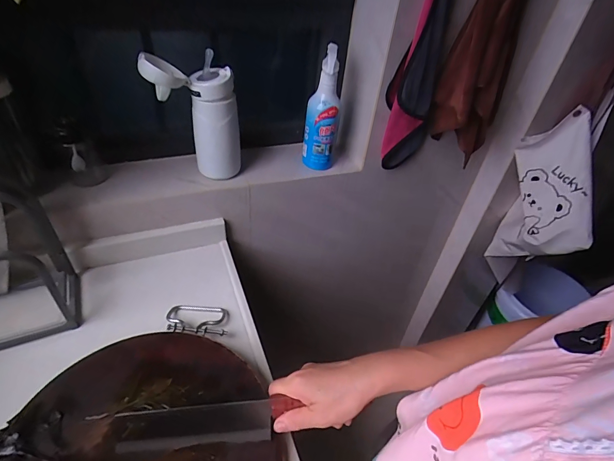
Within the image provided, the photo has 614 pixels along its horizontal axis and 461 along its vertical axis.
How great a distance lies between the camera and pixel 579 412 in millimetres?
197

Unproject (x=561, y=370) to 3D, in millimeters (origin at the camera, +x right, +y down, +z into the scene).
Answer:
(163, 90, 230)

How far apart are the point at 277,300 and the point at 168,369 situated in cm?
46.8

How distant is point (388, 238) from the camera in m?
0.969

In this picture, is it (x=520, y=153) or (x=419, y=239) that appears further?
(x=419, y=239)

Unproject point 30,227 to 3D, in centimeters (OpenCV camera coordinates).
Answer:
(-41.5, -0.4, 53.6)

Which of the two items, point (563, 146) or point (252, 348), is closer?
point (252, 348)

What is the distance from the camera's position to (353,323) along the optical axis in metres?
1.104

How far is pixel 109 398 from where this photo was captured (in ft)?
1.434

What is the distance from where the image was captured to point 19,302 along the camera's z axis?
1.865ft

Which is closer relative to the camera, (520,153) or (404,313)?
(520,153)

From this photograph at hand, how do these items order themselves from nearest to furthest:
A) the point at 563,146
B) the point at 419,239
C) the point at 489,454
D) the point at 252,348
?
the point at 489,454, the point at 252,348, the point at 563,146, the point at 419,239

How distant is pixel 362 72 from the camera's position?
2.580 feet

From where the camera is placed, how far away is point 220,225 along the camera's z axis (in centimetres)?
70.1

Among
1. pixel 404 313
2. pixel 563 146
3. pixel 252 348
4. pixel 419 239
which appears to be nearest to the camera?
pixel 252 348

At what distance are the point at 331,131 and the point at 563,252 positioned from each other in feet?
1.850

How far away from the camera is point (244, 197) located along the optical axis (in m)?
0.693

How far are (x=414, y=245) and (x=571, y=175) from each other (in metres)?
0.399

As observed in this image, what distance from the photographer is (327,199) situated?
0.773 meters

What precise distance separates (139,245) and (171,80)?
295 millimetres

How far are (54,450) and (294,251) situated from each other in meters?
0.568

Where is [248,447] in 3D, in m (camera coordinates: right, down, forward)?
(-0.067, 0.246, 0.405)

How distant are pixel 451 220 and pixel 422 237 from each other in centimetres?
9.0
